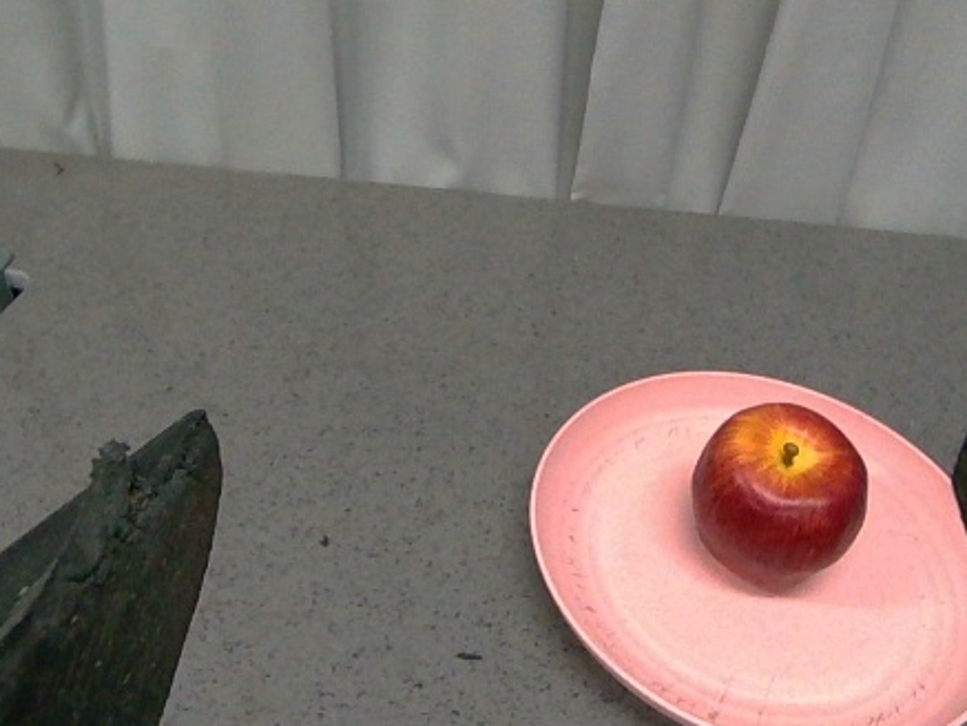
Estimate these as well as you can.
Where would you grab the apple, its left or right side, to pull it in toward the middle of the image?
Answer:
Left
Of the two upright gridlines in a rule-of-thirds overlay, which one, left or right, is more distant from the apple?
Answer:
Left
